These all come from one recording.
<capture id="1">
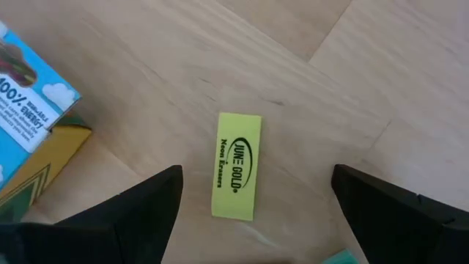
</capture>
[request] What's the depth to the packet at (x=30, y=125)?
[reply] I'd estimate 9.6 centimetres.
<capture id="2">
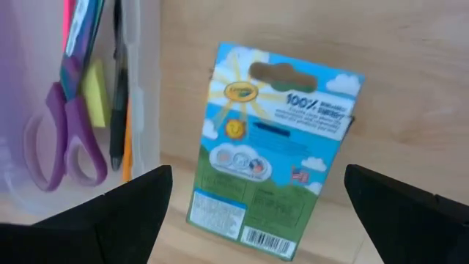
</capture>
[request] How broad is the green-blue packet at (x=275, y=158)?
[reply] About 6.8 centimetres across.
